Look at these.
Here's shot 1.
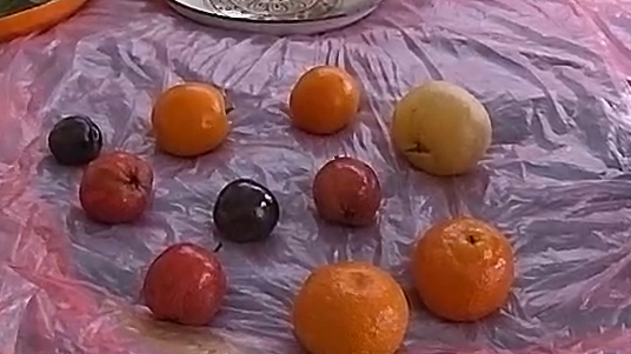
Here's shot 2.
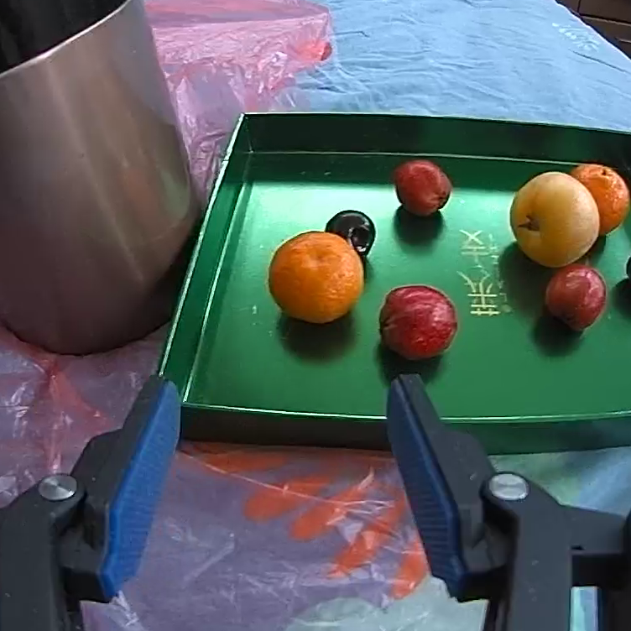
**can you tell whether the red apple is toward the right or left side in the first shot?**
Left

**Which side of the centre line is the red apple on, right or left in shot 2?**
Right

